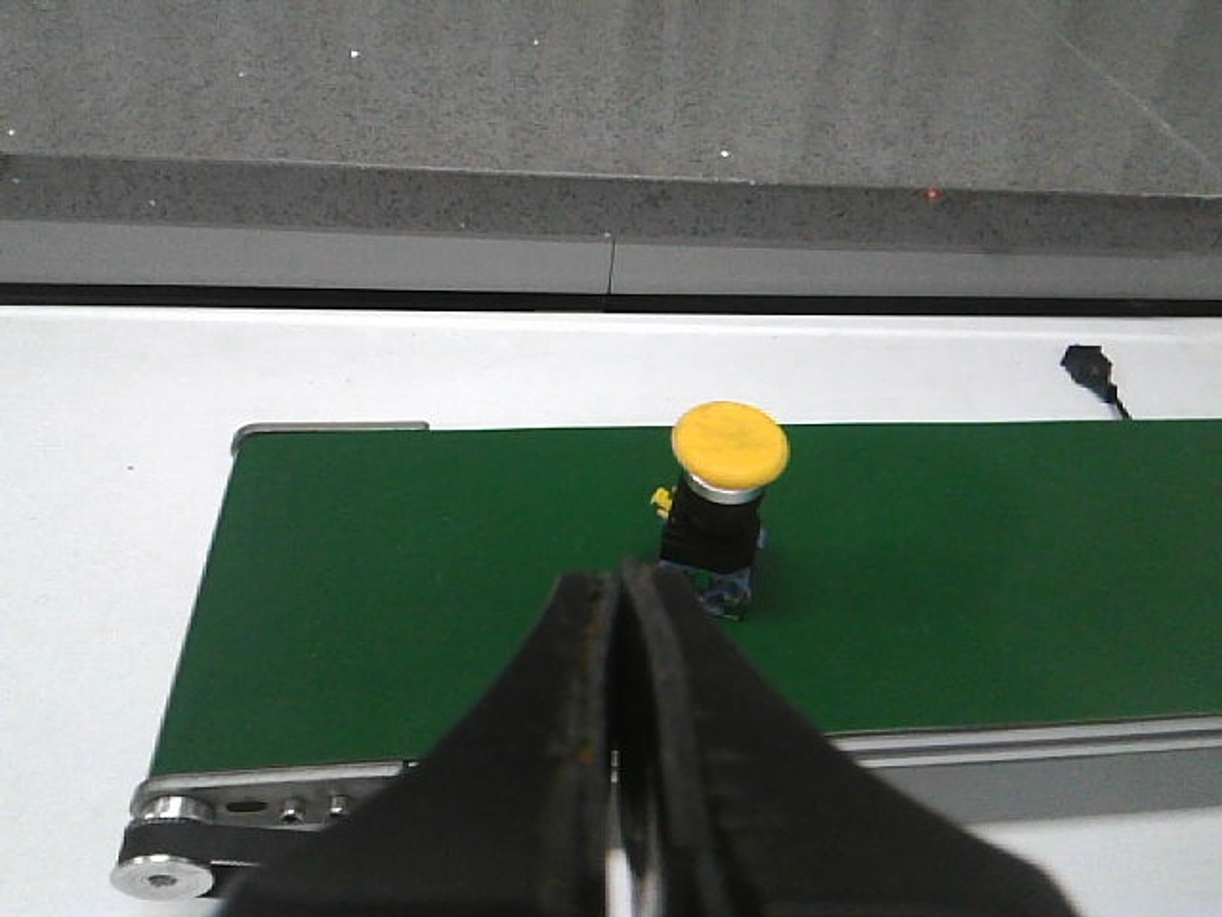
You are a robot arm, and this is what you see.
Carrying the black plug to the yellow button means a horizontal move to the left in the frame.
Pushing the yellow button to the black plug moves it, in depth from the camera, farther
